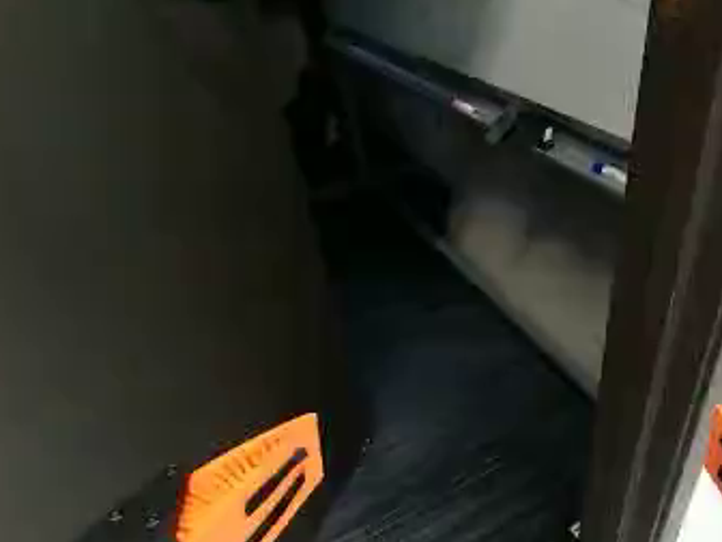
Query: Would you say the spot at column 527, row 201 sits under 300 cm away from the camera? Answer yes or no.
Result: yes
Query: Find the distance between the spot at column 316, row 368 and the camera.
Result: Somewhere near 107.1 cm.
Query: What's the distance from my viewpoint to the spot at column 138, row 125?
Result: 68.3 cm from the camera.
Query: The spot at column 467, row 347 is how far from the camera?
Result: 152.4 cm, roughly.
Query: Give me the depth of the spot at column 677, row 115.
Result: It's roughly 34.6 cm from the lens.
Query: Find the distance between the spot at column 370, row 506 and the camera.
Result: The camera is 115.4 cm from the spot at column 370, row 506.
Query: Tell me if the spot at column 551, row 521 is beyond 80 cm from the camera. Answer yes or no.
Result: yes
